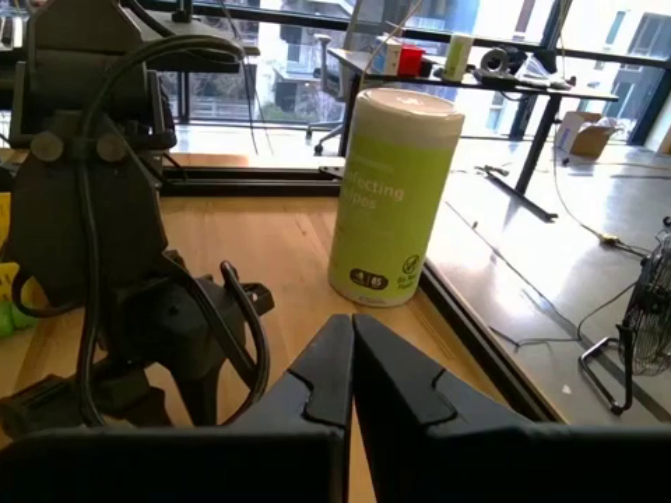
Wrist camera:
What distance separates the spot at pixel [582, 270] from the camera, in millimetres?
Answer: 2462 mm
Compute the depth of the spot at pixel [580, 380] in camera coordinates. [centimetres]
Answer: 170.5 cm
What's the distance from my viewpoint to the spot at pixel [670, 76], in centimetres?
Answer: 446.9 cm
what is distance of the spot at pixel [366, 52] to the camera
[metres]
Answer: 2.663 m
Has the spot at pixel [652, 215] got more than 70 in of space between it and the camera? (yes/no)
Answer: Yes
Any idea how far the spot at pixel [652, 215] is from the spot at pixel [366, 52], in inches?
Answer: 93.1 in
